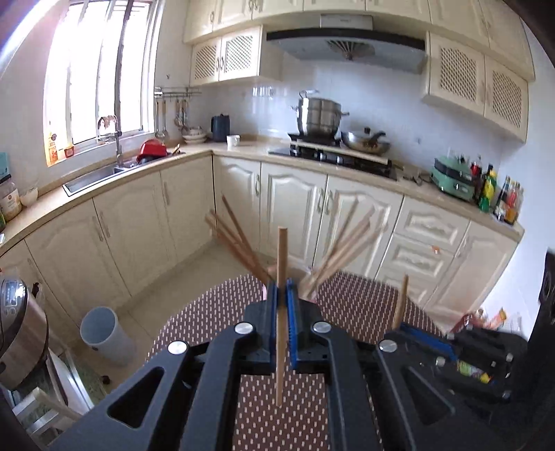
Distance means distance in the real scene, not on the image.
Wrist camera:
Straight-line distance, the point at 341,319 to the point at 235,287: 22.3 centimeters.
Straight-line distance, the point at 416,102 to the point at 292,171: 104.6 centimeters.
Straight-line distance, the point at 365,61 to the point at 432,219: 114.8 centimeters.
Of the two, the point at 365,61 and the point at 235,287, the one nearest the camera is the point at 235,287.
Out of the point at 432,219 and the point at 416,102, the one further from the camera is the point at 416,102.
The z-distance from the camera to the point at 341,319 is 37.2 centimeters.
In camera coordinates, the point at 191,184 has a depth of 128.1 centimeters.
